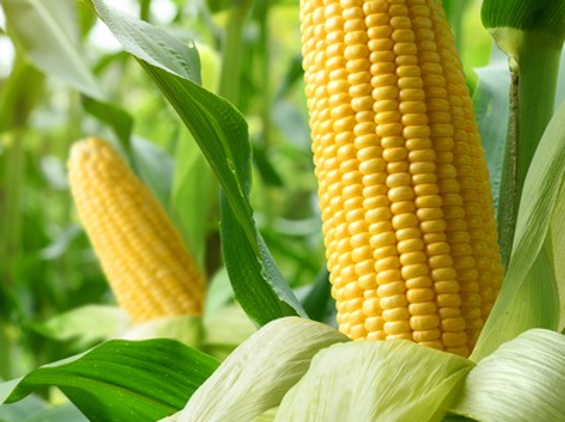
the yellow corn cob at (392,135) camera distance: 56.3 centimeters.
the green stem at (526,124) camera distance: 58.1 centimeters.
